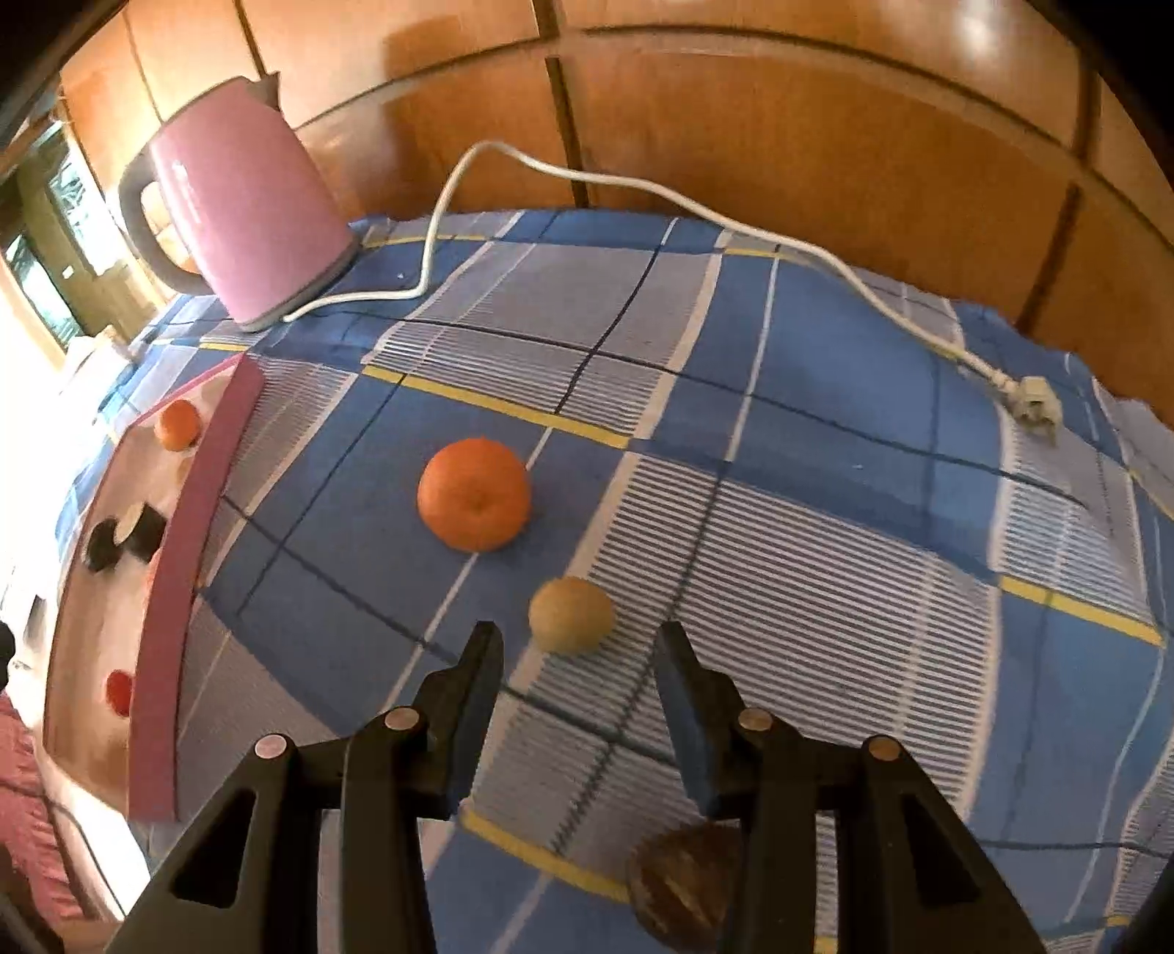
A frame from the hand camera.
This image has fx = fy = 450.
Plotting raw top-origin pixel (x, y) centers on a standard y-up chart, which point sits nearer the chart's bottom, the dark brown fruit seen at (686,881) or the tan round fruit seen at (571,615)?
The tan round fruit.
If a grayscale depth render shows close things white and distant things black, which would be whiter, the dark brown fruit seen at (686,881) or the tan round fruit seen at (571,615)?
The dark brown fruit.
